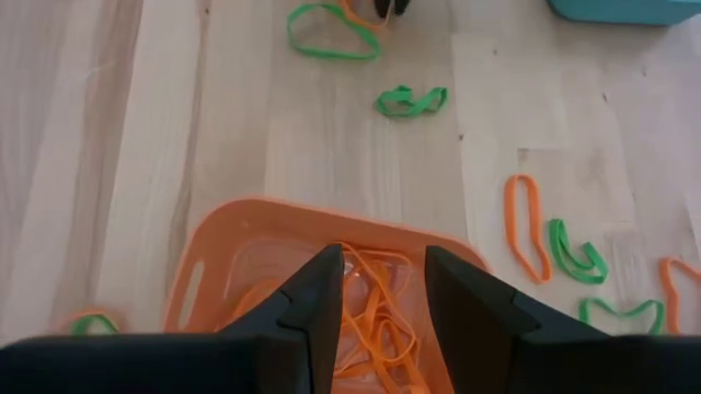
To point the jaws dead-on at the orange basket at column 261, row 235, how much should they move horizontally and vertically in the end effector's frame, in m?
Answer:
0.067 m left; 0.045 m down
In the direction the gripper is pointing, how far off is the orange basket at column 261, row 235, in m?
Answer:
roughly 0.104 m
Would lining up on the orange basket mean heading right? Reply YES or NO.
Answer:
NO
